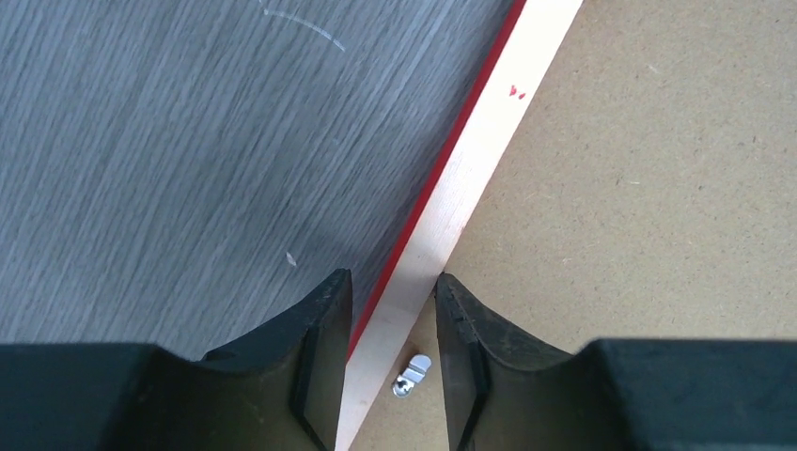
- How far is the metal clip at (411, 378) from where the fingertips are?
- 0.043 m
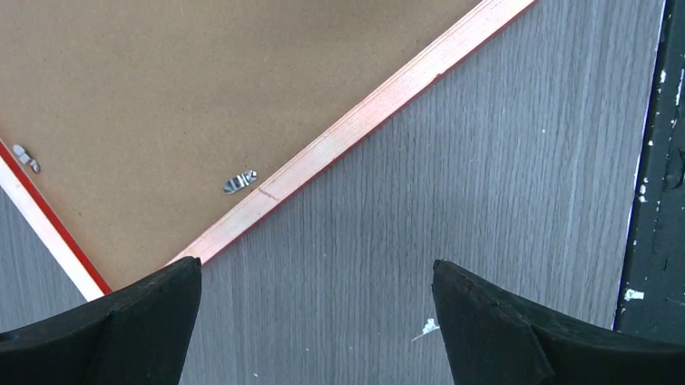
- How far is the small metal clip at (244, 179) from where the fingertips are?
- 0.118 m
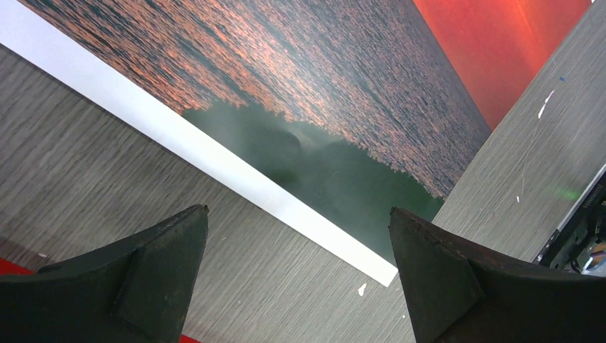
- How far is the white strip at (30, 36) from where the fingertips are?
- 0.126 m
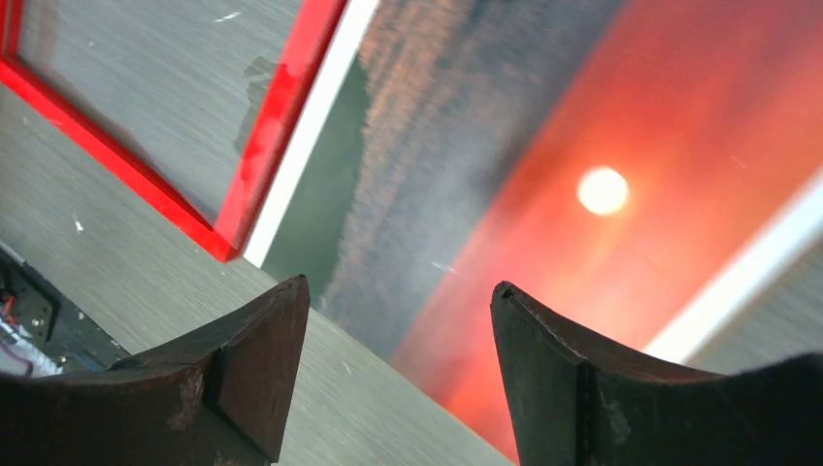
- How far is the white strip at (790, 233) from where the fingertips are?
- 0.223 m
